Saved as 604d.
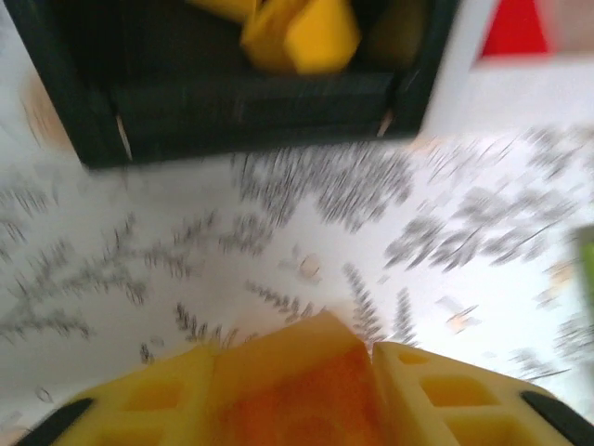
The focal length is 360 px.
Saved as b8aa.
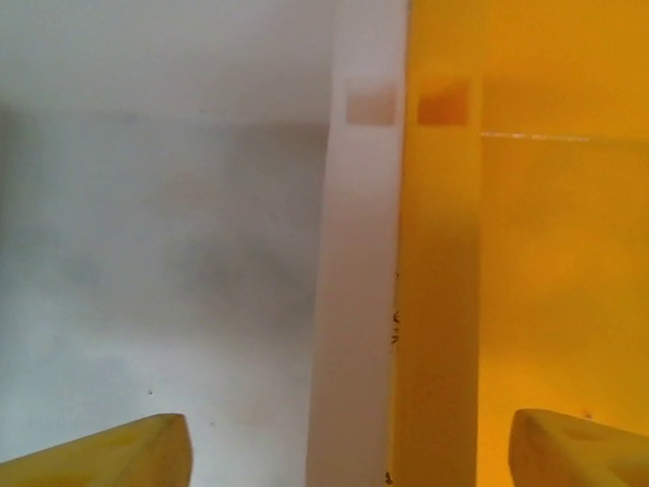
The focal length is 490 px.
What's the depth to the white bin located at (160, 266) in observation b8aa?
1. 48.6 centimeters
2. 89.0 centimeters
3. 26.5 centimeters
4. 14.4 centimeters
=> 4.
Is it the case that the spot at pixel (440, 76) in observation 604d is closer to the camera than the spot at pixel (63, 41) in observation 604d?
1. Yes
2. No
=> 2.
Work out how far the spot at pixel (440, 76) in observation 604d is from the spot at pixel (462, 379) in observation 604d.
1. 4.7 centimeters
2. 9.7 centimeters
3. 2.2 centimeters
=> 2.
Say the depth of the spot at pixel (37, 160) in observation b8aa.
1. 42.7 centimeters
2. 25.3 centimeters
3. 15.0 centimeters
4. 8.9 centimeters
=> 3.
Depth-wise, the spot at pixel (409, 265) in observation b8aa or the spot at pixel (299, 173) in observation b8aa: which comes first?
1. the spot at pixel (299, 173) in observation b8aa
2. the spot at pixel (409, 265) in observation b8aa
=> 2.
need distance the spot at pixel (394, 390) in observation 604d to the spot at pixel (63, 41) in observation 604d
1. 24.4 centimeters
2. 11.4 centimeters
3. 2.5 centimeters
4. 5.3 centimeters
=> 2.
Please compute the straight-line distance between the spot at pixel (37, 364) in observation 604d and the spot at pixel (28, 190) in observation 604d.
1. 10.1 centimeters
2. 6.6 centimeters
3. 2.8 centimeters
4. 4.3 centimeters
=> 2.
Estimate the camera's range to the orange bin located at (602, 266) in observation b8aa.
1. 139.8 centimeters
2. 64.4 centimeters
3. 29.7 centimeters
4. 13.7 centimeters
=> 4.
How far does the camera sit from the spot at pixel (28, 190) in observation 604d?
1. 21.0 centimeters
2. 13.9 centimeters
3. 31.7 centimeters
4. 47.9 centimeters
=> 2.
